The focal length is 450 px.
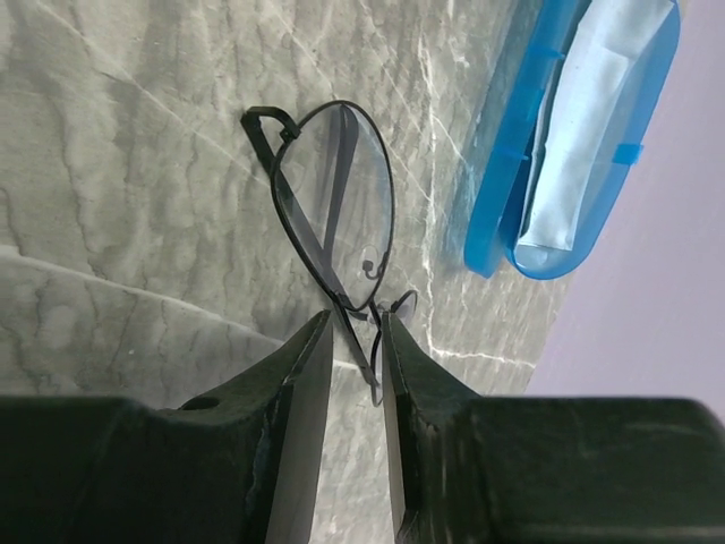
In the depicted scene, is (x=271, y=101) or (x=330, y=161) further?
(x=330, y=161)

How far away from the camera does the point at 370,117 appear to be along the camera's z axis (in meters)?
0.15

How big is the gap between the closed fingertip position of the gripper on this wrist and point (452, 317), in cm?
13.0

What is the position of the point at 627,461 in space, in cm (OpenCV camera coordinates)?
(1.8, 1.3, 3.1)

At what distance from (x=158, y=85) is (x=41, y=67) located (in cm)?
2.0

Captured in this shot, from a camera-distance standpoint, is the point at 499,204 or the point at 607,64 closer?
the point at 499,204

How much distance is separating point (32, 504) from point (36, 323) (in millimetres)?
78

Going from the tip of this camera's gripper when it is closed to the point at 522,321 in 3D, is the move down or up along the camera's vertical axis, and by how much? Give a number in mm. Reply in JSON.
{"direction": "down", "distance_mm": 28}

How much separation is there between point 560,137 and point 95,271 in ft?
0.75

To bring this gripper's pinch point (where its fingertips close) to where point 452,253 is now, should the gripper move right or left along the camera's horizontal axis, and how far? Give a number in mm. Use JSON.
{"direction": "right", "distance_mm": 48}

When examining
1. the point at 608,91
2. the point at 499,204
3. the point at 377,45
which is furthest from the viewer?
the point at 608,91

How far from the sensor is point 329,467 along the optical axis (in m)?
0.22

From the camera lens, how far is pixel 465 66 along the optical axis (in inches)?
6.94

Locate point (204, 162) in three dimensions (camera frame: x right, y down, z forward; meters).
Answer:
(-0.040, -0.026, 0.107)

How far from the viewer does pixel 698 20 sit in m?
0.46

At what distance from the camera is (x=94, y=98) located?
8.4cm

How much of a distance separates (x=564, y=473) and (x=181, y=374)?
4.64 inches

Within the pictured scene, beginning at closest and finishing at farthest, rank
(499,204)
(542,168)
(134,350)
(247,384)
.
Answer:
(247,384)
(134,350)
(499,204)
(542,168)

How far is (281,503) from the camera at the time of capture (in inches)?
2.99

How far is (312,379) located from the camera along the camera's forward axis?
11.0 centimetres

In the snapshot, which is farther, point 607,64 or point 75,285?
point 607,64

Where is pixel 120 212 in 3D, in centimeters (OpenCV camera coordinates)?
(-5.4, -1.2, 9.6)

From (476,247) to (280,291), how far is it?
0.10 metres

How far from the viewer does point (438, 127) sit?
179mm

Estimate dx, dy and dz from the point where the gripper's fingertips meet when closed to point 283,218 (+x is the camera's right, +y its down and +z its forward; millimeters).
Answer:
(-21, -34, -16)

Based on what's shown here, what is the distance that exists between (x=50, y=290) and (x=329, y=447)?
15.0 cm

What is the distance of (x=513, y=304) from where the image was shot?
0.36 m
